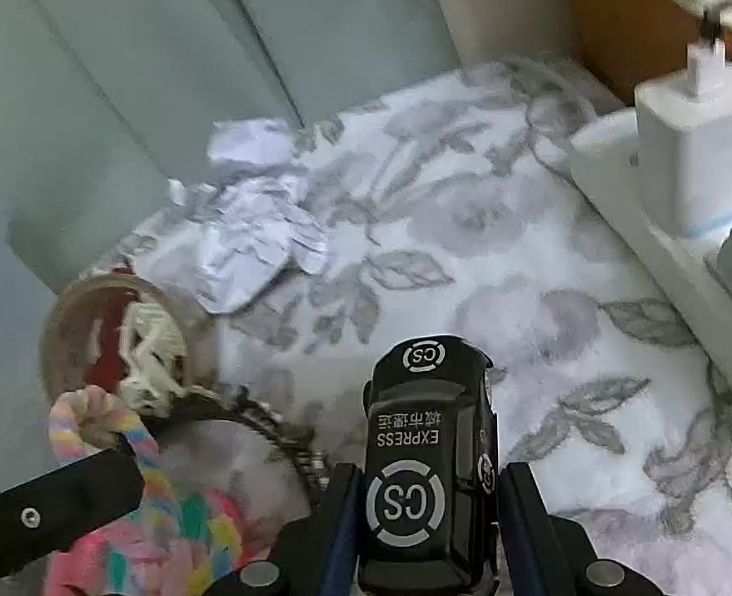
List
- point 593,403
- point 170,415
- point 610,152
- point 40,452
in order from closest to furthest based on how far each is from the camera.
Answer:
point 593,403
point 610,152
point 170,415
point 40,452

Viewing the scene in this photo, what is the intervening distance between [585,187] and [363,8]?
0.201 metres

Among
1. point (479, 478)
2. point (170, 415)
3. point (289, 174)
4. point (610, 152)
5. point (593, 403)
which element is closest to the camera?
point (479, 478)

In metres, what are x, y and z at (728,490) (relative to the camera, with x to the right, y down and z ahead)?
(0.110, 0.058, 0.120)

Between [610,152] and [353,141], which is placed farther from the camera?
[353,141]

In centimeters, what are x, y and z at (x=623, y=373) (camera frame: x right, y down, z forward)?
(9.0, 2.6, 16.2)

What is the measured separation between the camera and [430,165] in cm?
28.9

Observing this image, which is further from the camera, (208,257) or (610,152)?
(208,257)

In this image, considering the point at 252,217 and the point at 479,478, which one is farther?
the point at 252,217

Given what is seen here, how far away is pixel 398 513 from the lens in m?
0.102

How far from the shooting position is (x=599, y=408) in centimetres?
15.9

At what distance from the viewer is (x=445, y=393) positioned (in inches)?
4.88

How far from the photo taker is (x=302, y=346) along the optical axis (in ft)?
0.805

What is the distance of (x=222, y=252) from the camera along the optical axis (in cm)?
24.7

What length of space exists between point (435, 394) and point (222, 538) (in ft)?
0.374

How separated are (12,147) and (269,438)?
1.062 ft

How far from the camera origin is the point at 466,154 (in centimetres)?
28.1

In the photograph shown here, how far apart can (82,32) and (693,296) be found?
1.197ft

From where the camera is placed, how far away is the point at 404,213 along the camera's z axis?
272mm

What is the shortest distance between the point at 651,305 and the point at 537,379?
0.053 metres

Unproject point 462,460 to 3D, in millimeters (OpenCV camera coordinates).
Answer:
(21, 37, 110)

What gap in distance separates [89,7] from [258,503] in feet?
1.007

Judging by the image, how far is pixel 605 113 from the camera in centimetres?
25.3
